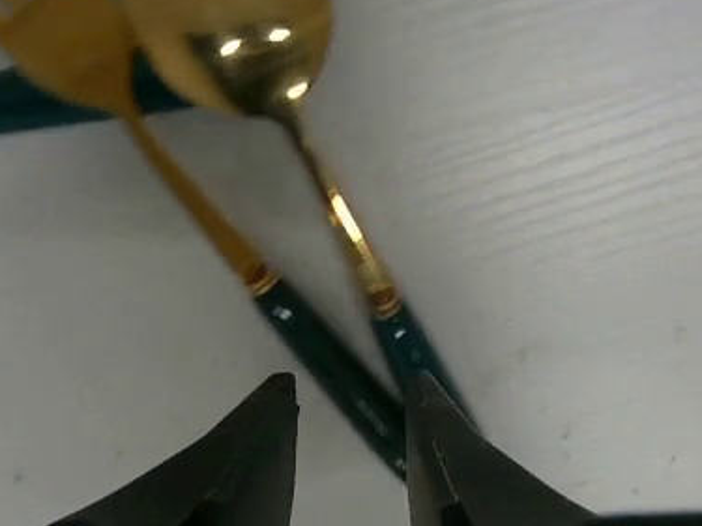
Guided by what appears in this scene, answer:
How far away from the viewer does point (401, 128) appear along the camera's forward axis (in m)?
0.171

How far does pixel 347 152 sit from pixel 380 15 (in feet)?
0.103

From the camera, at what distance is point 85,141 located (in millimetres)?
170

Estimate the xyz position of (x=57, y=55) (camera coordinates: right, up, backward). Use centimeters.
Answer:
(-5.7, 4.0, -14.5)

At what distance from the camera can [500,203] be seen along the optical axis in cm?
18.1

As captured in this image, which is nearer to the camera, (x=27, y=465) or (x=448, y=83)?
(x=448, y=83)

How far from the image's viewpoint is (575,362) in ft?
0.679

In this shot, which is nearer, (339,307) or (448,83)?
(448,83)

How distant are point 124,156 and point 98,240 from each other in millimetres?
24

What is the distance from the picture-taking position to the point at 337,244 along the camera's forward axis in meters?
0.185

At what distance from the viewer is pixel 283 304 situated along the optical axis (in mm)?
182

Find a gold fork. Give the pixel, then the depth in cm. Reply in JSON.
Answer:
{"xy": [92, 60], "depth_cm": 14.8}

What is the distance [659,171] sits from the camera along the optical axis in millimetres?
178

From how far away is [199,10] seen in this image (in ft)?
0.477

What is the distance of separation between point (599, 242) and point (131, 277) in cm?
11.9

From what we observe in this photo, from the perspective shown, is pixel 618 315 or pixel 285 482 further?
pixel 618 315

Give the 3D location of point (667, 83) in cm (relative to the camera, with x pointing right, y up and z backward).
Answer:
(7.2, 4.1, -16.7)

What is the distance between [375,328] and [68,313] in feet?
0.261
